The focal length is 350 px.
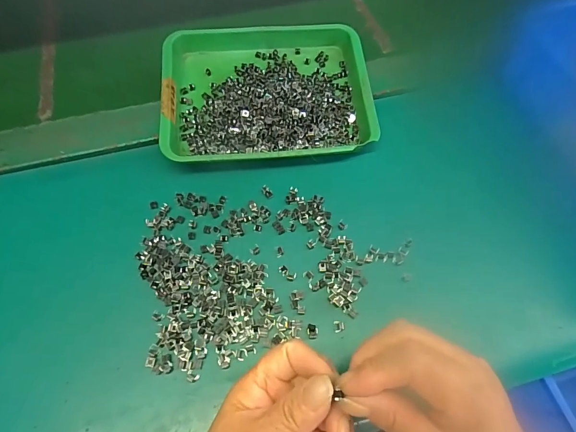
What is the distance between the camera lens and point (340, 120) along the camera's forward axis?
1.222ft

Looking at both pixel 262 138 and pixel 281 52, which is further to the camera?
pixel 281 52

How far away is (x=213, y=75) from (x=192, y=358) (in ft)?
0.968

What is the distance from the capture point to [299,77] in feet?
1.275

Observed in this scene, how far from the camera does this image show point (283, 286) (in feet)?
0.970

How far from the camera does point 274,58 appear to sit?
40.1 centimetres

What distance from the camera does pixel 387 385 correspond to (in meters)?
0.176

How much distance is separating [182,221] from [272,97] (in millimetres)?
160

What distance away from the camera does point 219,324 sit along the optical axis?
279mm

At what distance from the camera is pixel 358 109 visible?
373 mm

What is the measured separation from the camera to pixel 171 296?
0.948 feet

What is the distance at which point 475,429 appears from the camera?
0.165m

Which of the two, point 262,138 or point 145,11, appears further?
point 145,11

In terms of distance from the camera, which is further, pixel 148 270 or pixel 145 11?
pixel 145 11

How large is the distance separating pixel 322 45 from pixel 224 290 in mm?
306

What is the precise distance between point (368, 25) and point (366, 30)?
14 millimetres

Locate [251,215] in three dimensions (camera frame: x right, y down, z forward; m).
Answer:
(-0.034, -0.001, 0.326)

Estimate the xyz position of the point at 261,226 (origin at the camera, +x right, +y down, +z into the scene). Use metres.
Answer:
(-0.025, 0.010, 0.323)

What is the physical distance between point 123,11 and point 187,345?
0.521 m

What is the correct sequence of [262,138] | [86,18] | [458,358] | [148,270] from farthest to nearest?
[86,18] → [262,138] → [148,270] → [458,358]

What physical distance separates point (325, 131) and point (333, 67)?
90 mm

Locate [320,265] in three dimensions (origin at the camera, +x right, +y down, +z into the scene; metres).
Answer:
(0.028, 0.042, 0.302)

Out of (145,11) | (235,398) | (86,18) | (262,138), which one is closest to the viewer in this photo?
(235,398)
